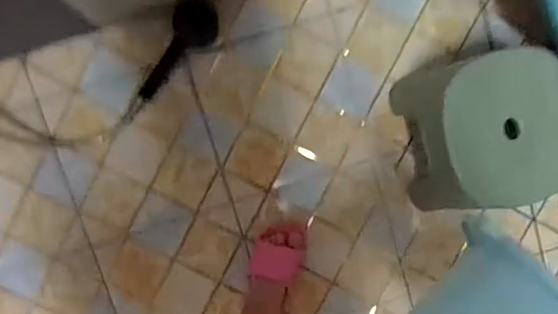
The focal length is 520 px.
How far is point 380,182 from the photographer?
1.085 meters

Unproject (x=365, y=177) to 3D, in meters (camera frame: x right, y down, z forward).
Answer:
(0.179, 0.045, 1.082)

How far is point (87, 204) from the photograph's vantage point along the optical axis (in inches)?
41.35

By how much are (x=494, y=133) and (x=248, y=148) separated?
472 millimetres

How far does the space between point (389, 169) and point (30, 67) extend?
73.0 centimetres

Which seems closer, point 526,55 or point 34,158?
point 526,55

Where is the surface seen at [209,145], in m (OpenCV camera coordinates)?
(-0.140, -0.019, 1.071)

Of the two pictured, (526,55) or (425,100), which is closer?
(526,55)

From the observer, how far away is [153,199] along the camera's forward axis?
1054mm

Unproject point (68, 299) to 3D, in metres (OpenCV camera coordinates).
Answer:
(-0.436, 0.297, 1.056)

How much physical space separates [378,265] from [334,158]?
24.9cm

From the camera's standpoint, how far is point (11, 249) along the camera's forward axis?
41.55 inches

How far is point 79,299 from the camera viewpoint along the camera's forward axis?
105.7 cm

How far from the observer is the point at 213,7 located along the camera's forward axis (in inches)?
40.83

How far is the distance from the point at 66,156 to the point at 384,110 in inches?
25.31

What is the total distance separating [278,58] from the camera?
1082 mm

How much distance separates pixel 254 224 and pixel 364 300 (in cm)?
29.2

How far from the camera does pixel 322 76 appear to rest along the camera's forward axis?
1.078 metres

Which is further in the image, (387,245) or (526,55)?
(387,245)

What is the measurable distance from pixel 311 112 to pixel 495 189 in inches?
15.68

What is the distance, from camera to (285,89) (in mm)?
1083
